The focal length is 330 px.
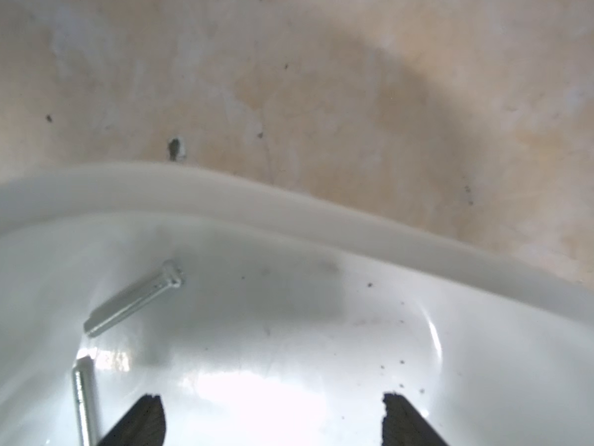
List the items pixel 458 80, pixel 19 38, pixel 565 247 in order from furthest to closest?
pixel 565 247, pixel 458 80, pixel 19 38

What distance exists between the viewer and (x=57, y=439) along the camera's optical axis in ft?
0.34

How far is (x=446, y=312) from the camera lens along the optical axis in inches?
5.10

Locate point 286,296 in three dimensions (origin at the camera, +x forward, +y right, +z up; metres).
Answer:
(0.115, -0.004, -0.024)

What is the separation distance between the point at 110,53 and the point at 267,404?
4.63 inches

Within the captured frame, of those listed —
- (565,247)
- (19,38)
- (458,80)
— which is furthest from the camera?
(565,247)

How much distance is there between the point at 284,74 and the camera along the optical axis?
0.339 ft

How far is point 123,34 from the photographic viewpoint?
0.09m

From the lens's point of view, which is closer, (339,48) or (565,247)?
(339,48)

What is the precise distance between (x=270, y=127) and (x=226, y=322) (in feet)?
0.20

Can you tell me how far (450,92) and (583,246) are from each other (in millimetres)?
83

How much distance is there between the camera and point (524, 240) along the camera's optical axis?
0.13m

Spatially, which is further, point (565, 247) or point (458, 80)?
point (565, 247)

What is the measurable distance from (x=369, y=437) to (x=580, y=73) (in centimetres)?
15.0

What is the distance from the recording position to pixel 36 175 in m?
0.09

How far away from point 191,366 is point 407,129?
0.10 m

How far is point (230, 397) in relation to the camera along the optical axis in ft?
0.38

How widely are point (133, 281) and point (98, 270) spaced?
11 mm

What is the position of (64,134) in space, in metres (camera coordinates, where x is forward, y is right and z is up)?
(0.092, -0.067, 0.024)

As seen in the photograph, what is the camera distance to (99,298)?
101 millimetres

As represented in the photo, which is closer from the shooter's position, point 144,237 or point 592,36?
point 144,237

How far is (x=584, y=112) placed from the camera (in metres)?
0.13

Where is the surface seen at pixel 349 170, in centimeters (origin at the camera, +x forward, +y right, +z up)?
(11.3, 1.7, 1.6)
